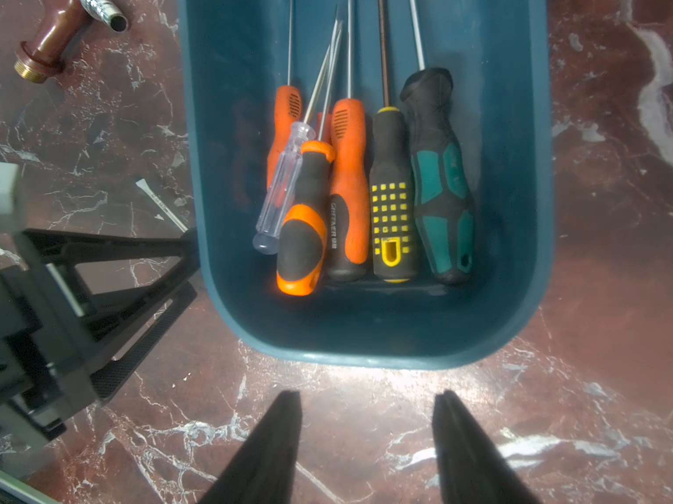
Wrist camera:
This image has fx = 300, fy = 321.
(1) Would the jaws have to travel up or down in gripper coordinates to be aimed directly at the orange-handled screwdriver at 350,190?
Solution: up
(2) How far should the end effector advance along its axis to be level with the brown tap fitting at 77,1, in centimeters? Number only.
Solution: 23.3
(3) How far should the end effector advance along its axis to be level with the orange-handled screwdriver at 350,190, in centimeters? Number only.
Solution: 10.2
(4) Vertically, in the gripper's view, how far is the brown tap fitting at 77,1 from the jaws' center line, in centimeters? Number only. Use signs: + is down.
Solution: -14.1
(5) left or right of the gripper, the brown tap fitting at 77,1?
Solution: left
